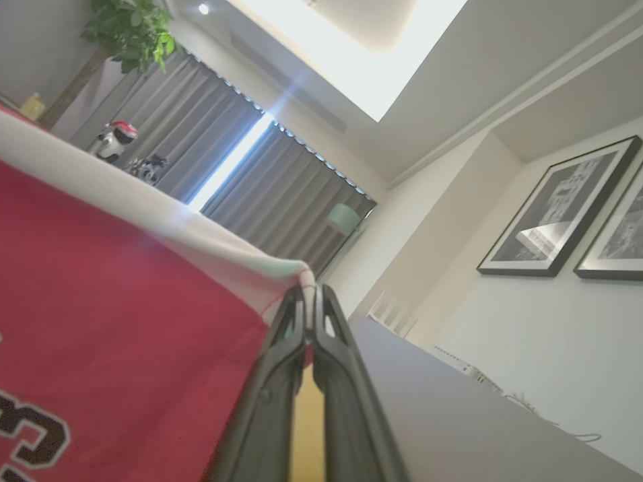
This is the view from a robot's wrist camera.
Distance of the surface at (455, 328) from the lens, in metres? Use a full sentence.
From where the picture was taken, the surface at (455, 328) is about 1.41 meters away.
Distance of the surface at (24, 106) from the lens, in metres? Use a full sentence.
From where the picture was taken, the surface at (24, 106) is about 2.42 meters away.
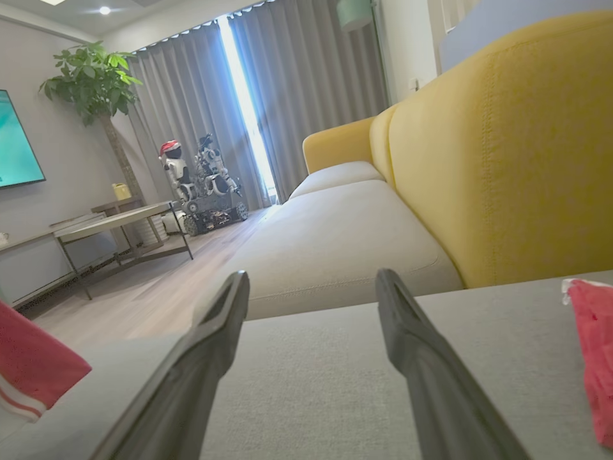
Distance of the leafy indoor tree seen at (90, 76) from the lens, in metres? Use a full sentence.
From where the picture was taken, the leafy indoor tree seen at (90, 76) is about 2.97 meters away.
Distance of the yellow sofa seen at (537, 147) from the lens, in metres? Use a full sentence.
From where the picture was taken, the yellow sofa seen at (537, 147) is about 0.44 meters away.
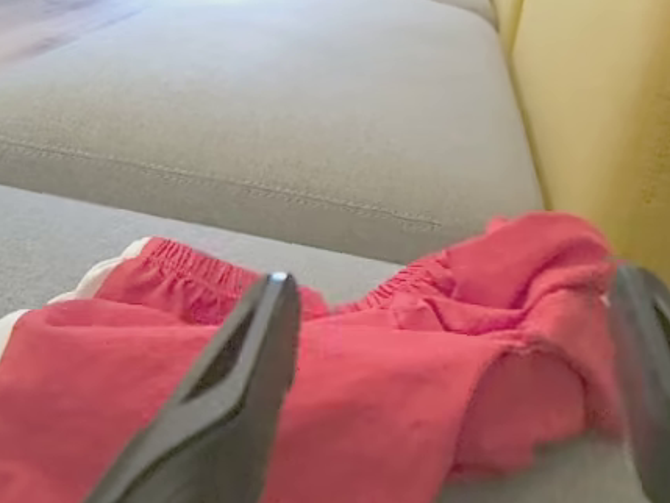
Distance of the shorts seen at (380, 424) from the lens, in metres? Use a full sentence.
From where the picture was taken, the shorts seen at (380, 424) is about 0.24 meters away.
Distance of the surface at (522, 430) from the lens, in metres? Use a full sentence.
From where the picture was taken, the surface at (522, 430) is about 0.28 meters away.
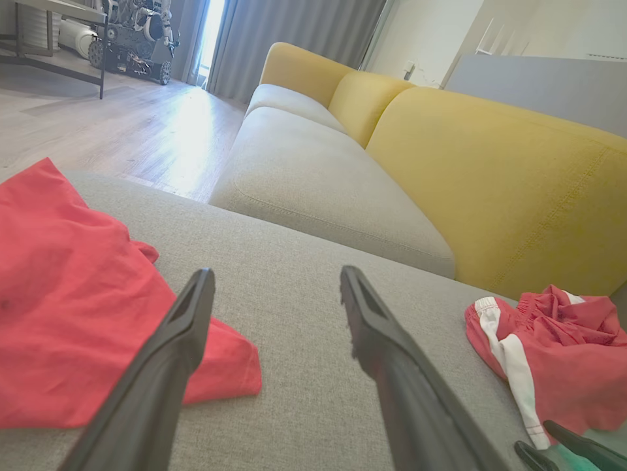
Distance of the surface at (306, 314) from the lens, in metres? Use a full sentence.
From where the picture was taken, the surface at (306, 314) is about 0.30 meters away.
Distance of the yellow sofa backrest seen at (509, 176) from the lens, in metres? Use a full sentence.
From where the picture was taken, the yellow sofa backrest seen at (509, 176) is about 0.76 meters away.
